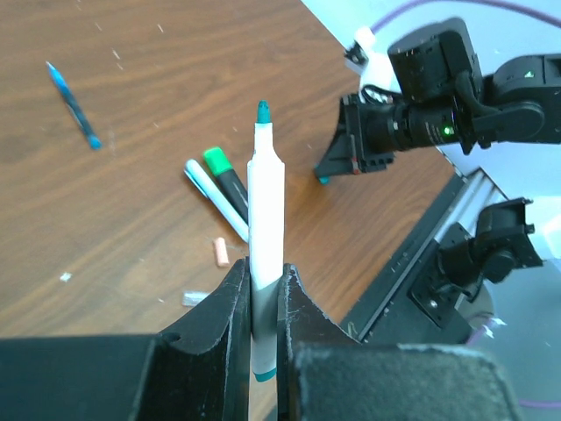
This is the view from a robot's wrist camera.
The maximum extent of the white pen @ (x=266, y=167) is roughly 101 millimeters.
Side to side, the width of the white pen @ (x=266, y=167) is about 12 millimeters.
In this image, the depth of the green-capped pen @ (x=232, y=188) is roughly 418 millimeters.
